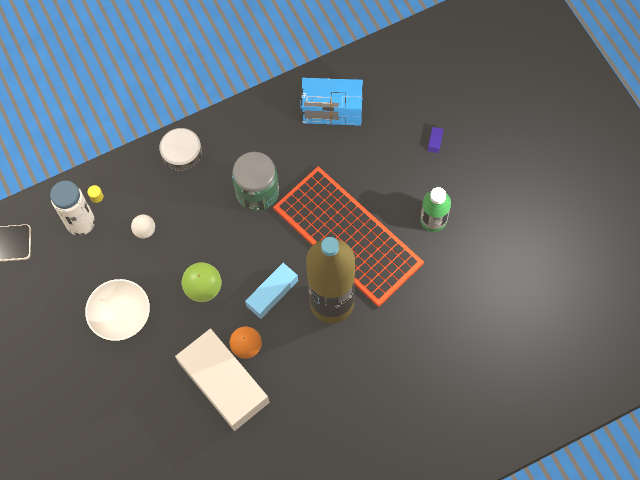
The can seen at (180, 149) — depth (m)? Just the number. 2.35
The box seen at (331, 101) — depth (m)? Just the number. 2.34
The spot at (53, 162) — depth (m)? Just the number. 3.13
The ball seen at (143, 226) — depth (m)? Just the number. 2.28
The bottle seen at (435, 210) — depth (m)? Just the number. 2.22
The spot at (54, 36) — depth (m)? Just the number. 3.28
